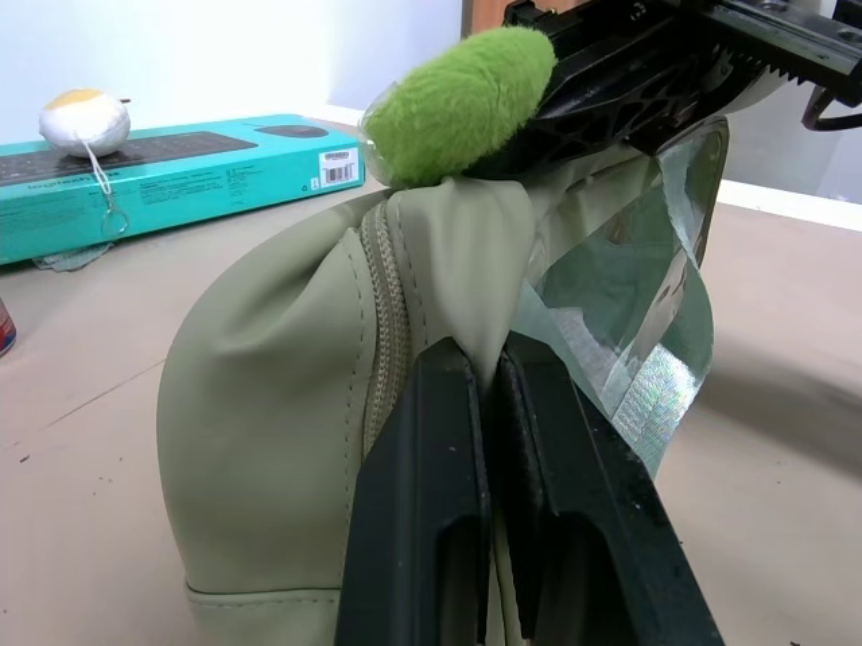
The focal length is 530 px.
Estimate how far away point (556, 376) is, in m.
0.076
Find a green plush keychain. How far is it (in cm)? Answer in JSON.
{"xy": [459, 106], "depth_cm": 10.2}
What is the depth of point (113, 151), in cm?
40.8
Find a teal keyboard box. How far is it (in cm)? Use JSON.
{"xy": [175, 175], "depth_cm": 38.9}
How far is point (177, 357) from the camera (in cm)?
10.5
